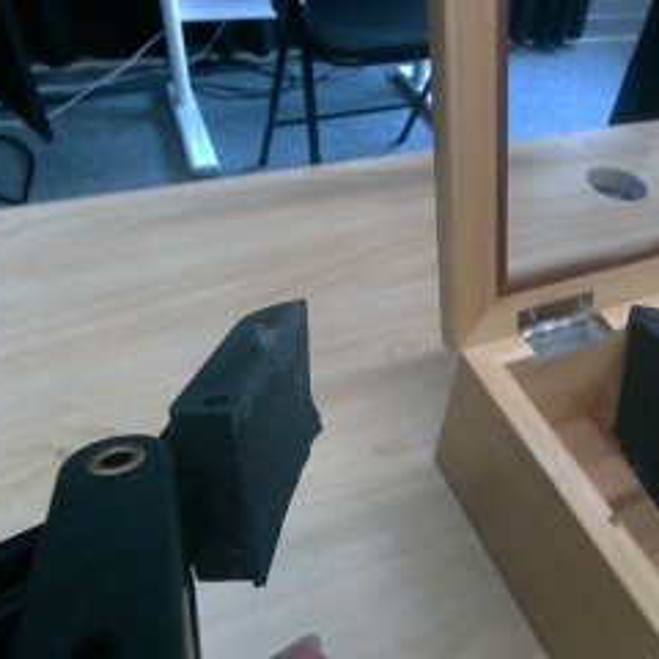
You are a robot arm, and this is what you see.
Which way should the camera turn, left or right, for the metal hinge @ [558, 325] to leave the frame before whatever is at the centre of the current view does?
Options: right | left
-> left
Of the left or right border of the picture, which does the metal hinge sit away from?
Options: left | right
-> left
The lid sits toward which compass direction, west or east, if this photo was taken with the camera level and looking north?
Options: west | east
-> east
